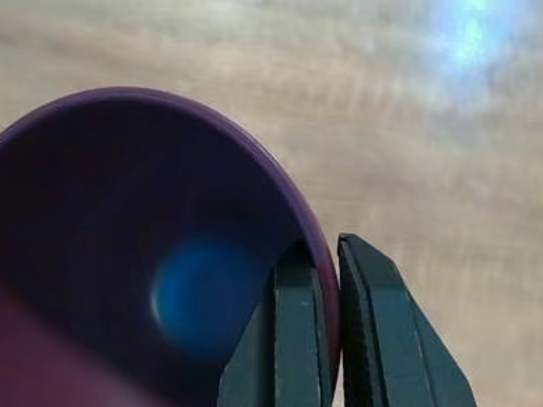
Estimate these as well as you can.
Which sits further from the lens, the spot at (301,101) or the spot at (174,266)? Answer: Probably the spot at (301,101).
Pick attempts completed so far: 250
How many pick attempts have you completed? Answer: 250 pick attempts
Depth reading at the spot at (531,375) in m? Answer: It's about 0.228 meters away.
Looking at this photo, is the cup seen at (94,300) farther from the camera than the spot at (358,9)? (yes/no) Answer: no
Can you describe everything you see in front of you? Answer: A round, dark purple container, open at the top, fills the left side of my view, with a bluish patch of light inside it. My two dark gripper fingers come up from the bottom, one on each side of its rim. Behind it is a light brown surface with a wood-like grain and a bright bluish reflection near the top right.
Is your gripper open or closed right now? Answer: It is nearly closed, with its fingers on either side of a thin rim.
